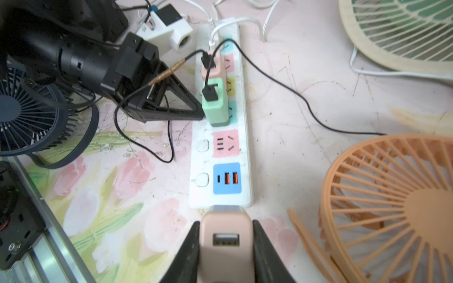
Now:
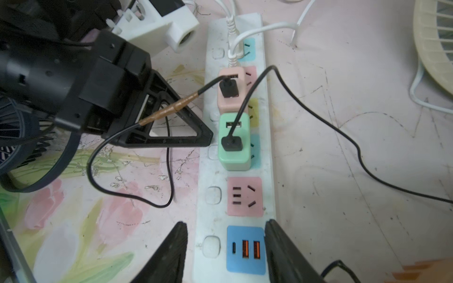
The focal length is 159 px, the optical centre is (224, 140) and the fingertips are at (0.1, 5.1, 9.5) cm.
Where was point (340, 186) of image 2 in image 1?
[300, 135]
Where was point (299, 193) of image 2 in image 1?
[269, 144]
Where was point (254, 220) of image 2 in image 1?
[233, 158]
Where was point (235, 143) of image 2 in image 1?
[211, 92]
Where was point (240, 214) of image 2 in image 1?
[222, 156]
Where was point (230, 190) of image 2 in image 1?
[215, 141]
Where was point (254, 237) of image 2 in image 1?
[233, 169]
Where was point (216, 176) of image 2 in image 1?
[205, 132]
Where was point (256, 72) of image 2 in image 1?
[233, 59]
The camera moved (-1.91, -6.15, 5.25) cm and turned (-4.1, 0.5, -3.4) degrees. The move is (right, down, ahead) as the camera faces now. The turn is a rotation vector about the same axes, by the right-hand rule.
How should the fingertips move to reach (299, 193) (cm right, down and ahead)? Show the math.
In image 1: (269, 144)
Lens distortion: small
With the camera's turn undone = (269, 144) rotated by (4.1, -0.5, 3.4) degrees = (268, 135)
Parallax in y = 135 − 193 = -58 px
Pixels from centre = 135 − 140 = -5 px
Depth = (focal length × move down − pixels from centre × move ahead) / parallax = (159 × (-6.15) − (-5) × 5.25) / (-58) = (-977.85 − (-26.25)) / (-58) = -951.6 / (-58) = 16.4 cm
Right of the camera ≈ 7.8 cm
Down from the camera ≈ 5.2 cm
Offset = (right, down, depth) − fingertips = (7.8, 5.2, 16.4) − (0.1, 5.1, 9.5) = (7.7, 0.1, 6.9) cm
If I closed now, would that point be between the fingertips? no
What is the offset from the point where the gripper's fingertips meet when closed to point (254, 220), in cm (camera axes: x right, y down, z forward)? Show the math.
In image 1: (233, 158)
Lens distortion: small
With the camera's turn undone = (233, 158) rotated by (4.1, -0.5, 3.4) degrees = (231, 147)
Parallax in y = 147 − 220 = -73 px
Pixels from centre = 147 − 140 = 7 px
Depth = (focal length × move down − pixels from centre × move ahead) / parallax = (159 × (-6.15) − 7 × 5.25) / (-73) = (-977.85 − 36.75) / (-73) = -1014.6 / (-73) = 13.9 cm
Right of the camera ≈ 2.6 cm
Down from the camera ≈ 6.5 cm
Offset = (right, down, depth) − fingertips = (2.6, 6.5, 13.9) − (0.1, 5.1, 9.5) = (2.5, 1.4, 4.4) cm
If I closed now, would that point be between the fingertips? no
